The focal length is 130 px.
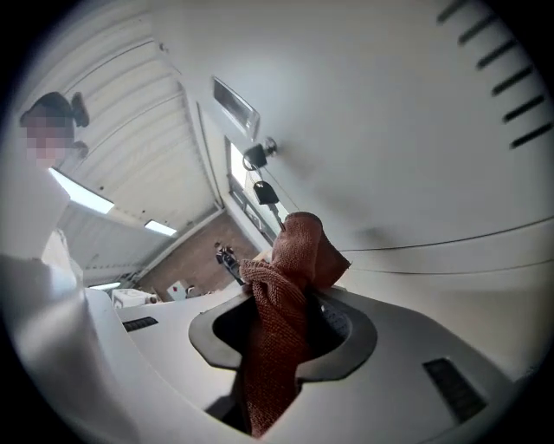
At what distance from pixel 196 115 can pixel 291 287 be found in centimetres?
217.4

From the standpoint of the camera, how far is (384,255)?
9.4 cm

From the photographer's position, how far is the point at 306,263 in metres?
0.091

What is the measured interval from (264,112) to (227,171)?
321.7cm

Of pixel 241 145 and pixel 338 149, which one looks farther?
pixel 241 145

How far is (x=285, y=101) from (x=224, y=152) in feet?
8.923

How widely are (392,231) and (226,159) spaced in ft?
9.715

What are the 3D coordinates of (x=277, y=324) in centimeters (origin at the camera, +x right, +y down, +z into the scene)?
(-0.2, 6.3, 6.8)

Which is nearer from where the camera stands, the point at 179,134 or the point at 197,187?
the point at 179,134

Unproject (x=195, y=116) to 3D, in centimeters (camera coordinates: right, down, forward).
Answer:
(-112.3, -137.7, 127.5)

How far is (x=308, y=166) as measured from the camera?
10.4 centimetres

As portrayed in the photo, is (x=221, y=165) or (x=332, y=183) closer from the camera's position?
(x=332, y=183)

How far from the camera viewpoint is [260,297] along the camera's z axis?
74 millimetres

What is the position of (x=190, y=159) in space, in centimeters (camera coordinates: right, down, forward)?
(-175.0, -118.1, 211.5)

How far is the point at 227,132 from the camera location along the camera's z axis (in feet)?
0.558

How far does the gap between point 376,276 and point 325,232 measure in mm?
75

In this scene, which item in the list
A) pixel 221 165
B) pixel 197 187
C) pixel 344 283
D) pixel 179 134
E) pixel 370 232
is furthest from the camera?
pixel 197 187

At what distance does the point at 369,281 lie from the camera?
0.132 metres

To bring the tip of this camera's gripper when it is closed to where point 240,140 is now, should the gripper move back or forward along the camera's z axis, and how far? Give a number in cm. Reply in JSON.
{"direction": "forward", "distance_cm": 5.2}

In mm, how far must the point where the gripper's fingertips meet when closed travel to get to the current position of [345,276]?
125

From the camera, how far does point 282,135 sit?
0.333 feet

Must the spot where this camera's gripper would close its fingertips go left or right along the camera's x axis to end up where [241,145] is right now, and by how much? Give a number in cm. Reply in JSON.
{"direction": "left", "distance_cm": 4.7}

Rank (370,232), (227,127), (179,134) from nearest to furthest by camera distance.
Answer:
(370,232)
(227,127)
(179,134)

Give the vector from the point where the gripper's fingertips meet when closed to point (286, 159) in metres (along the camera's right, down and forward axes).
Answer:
(0.014, -0.112, 0.013)

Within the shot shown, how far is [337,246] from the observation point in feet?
0.476

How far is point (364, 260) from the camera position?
11.9 cm

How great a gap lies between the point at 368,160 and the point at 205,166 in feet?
9.887
